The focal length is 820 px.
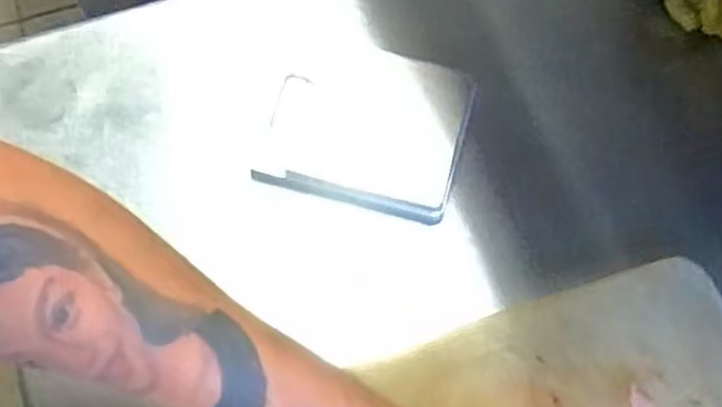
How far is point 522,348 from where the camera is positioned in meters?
0.459

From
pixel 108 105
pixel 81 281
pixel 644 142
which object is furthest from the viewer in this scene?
pixel 644 142

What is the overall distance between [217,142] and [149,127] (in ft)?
0.152

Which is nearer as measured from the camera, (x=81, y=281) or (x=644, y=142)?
(x=81, y=281)

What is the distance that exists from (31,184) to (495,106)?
363 mm

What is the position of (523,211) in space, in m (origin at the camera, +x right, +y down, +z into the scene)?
(0.122, 0.006, 0.614)

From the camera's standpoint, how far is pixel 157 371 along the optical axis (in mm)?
345

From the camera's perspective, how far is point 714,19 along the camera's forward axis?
54.9 cm

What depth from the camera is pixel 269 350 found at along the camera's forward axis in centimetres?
35.5

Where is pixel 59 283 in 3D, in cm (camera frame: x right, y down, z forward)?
(-12.0, 3.2, 32.5)

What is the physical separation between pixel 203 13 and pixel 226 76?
0.170 ft

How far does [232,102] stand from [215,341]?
22.3 cm

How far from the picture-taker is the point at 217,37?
550 millimetres

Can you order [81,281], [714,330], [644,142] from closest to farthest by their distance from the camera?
[81,281], [714,330], [644,142]

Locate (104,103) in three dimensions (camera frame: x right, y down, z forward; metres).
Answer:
(-0.168, -0.065, 0.537)

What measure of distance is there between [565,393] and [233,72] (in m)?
0.290

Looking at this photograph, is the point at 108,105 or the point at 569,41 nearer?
the point at 108,105

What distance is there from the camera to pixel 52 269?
1.060ft

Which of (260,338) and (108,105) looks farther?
(108,105)

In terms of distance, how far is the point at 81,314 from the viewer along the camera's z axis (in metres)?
0.329

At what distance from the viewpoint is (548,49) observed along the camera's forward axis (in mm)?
598

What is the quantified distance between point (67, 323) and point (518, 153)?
376mm

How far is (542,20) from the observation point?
599mm
